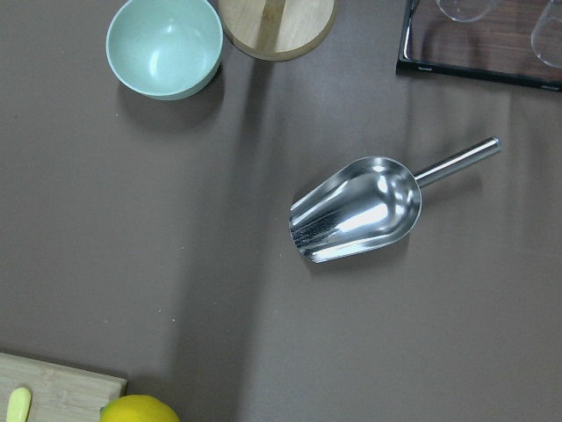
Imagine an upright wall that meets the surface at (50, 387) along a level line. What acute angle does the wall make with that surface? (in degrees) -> About 89°
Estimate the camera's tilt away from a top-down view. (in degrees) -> About 9°
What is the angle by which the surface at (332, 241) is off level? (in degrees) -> About 10°
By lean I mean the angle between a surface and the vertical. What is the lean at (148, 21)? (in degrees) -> About 34°
